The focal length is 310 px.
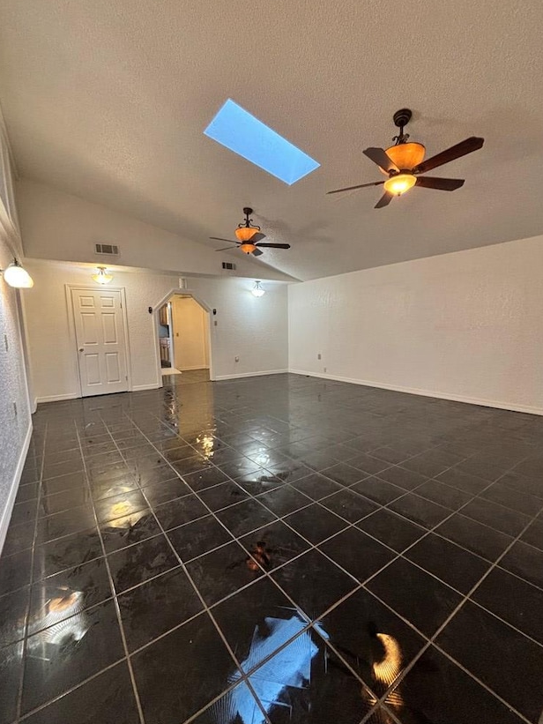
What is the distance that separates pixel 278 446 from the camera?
334 centimetres

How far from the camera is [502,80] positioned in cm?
225

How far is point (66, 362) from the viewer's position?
5.60m

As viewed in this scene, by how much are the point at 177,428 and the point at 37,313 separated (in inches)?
137

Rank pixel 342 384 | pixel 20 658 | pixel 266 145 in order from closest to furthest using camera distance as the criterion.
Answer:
pixel 20 658, pixel 266 145, pixel 342 384

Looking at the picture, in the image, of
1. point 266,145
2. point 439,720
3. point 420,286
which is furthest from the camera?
point 420,286

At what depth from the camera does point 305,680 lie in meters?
1.12

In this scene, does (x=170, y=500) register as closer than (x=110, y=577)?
No

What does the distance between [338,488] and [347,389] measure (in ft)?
12.8

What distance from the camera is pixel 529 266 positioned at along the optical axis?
4342mm

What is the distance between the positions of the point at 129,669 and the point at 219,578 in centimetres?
52

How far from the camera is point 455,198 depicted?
3.76 meters

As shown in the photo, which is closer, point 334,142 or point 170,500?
point 170,500

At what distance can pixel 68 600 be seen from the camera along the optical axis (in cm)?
149

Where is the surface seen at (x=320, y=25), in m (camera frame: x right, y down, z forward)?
(0.32, -2.18, 2.07)

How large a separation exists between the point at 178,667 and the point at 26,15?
12.8 ft

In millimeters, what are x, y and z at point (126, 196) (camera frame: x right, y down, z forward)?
(-2163, -2466, 4716)

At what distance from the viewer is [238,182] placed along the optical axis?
3.97 meters

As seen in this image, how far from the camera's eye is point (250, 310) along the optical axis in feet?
25.5

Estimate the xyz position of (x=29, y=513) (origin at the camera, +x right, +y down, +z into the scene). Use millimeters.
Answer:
(-1713, 1075, 2201)

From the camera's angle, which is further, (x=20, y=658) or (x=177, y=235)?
(x=177, y=235)

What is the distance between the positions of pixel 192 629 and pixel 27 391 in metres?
4.23

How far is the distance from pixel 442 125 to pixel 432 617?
11.3 ft
